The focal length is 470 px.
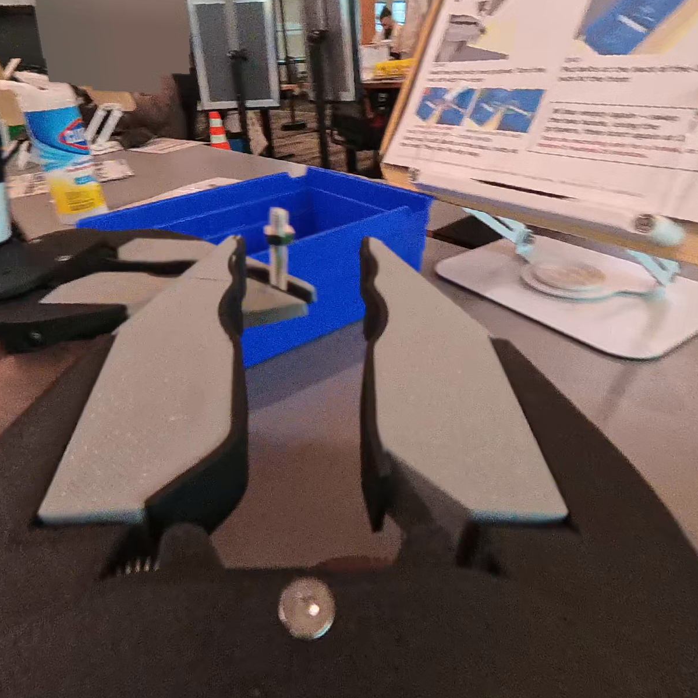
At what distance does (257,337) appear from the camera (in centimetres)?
37.6

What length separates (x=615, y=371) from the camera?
0.373 meters

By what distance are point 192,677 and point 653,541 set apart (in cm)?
5.7

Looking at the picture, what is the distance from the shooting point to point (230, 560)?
255 mm

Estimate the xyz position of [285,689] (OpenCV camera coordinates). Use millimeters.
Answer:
(-7, 31, 49)

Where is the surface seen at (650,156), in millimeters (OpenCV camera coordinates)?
(192, -129, 308)

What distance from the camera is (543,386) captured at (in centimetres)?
8.8

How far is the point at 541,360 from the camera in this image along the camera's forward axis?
0.388m

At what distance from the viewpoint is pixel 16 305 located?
0.170 metres

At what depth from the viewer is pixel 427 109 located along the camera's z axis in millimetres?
432

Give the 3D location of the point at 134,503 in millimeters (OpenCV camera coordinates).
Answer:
(-30, 20, 65)

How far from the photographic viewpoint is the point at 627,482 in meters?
0.075

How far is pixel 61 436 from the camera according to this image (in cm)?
7.1
